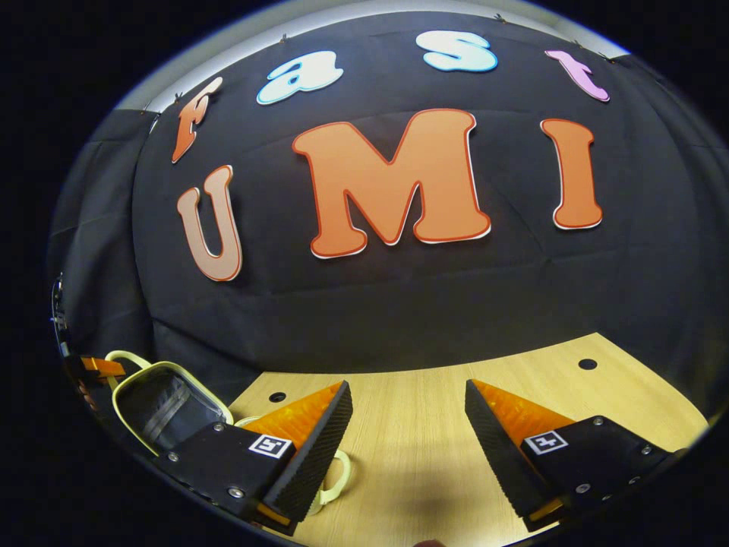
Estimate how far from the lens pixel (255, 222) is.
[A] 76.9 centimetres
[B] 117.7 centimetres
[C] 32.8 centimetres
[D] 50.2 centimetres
D

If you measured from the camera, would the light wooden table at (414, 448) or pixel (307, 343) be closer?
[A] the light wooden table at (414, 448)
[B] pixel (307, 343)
A

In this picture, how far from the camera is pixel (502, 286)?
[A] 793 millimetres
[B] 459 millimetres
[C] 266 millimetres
B

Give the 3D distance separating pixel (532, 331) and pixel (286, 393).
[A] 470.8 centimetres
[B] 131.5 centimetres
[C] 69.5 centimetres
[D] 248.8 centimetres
C

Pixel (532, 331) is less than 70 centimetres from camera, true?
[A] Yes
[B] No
A

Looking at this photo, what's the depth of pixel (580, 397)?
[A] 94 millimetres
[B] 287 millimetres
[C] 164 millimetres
B

